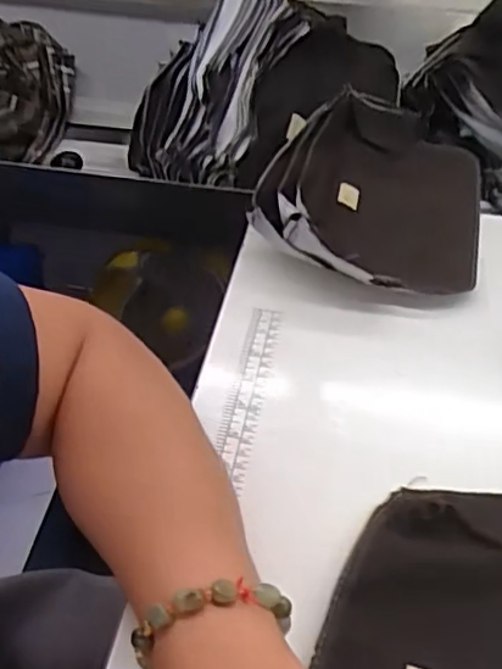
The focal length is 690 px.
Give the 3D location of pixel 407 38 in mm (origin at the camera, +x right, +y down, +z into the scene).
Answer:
(177, -336, 849)

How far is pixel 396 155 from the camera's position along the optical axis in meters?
0.667

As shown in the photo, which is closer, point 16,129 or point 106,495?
point 106,495

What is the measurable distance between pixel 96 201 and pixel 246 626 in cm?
50.3

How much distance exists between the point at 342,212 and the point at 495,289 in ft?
0.464

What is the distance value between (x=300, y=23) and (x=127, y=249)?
0.337 m

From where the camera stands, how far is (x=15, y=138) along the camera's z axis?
0.775 metres

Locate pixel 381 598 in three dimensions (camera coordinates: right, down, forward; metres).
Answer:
(0.065, 0.132, 0.335)

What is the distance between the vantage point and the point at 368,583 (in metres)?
0.340

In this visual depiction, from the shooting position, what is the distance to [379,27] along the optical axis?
0.844 metres

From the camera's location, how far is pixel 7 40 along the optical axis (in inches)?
31.99

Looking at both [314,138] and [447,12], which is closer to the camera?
[314,138]

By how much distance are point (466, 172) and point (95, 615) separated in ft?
1.600

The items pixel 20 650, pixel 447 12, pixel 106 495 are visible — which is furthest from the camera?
pixel 447 12

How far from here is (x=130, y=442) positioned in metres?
0.329

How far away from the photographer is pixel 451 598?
0.334 metres

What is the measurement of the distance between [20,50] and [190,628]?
0.735 m

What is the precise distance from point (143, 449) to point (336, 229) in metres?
0.315

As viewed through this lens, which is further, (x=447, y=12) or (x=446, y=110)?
(x=447, y=12)

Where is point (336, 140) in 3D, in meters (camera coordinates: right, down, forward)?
(0.075, -0.171, 0.647)

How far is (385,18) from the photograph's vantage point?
833mm

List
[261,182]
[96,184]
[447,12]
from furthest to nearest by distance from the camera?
[447,12] → [96,184] → [261,182]

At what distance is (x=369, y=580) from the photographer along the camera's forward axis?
341 mm
